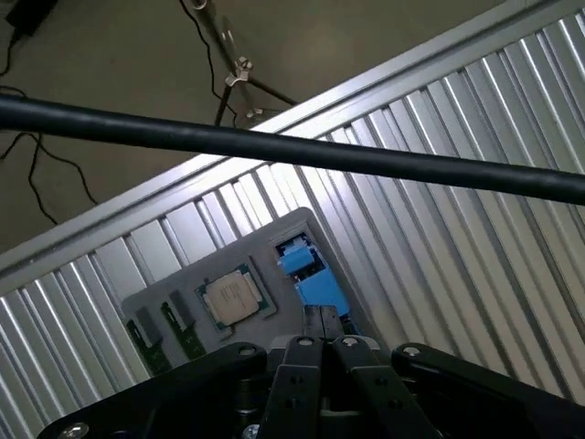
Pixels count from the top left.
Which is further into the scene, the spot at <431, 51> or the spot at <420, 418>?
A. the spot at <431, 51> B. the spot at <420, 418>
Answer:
A.
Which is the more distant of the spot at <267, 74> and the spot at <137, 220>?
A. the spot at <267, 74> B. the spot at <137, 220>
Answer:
A.
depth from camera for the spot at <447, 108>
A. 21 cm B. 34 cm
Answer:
B.
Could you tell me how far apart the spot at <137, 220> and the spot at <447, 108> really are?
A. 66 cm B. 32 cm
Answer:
B.
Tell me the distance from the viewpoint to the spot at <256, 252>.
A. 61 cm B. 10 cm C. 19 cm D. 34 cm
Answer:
D.
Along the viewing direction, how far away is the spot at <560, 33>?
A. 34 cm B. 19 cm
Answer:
A.
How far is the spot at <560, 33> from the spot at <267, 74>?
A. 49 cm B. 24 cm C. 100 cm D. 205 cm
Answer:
C.
